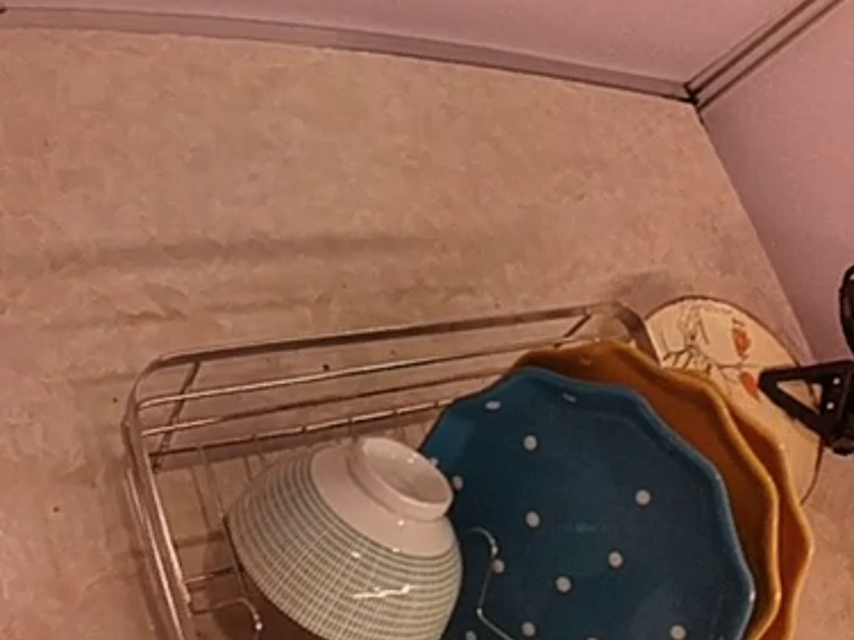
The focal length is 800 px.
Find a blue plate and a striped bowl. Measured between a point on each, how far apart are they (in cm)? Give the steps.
Blue plate: at (593, 557), depth ~ 35.2 cm
Striped bowl: at (344, 545), depth ~ 30.4 cm
Difference across the image ~ 10.9 cm
Depth difference = 35.2 - 30.4 = 4.8 cm
Straight-line distance = sqrt(difference across the image**2 + depth difference**2) = sqrt(10.9**2 + 4.8**2) = 11.9 cm
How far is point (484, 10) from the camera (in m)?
0.676
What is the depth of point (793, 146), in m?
0.874
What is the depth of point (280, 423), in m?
0.437
